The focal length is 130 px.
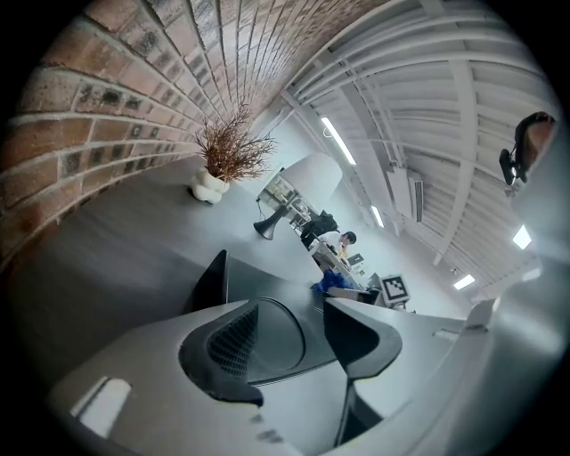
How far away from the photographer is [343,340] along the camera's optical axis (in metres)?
0.078

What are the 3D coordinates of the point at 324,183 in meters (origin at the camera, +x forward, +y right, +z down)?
(0.421, 0.120, -0.149)

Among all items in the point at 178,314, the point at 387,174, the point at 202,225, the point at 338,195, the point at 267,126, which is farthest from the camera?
the point at 338,195

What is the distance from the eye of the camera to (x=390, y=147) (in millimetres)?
1729

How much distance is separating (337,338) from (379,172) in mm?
3419

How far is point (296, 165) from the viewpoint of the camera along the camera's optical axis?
16.93 inches

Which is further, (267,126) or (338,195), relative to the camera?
(338,195)

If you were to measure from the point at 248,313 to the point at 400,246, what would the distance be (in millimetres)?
4752

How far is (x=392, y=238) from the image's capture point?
3577 mm

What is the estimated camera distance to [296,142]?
304.0 cm

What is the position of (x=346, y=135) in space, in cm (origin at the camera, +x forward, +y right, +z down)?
(245.6, 126.0, -203.7)

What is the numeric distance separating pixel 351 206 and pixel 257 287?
448.4 centimetres

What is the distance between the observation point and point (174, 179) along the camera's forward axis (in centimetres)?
30.7

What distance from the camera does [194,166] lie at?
1.589 feet

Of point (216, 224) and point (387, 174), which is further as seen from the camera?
point (387, 174)

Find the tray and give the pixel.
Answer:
(272, 325)

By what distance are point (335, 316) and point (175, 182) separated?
46.3 cm

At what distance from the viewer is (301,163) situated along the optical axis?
424mm
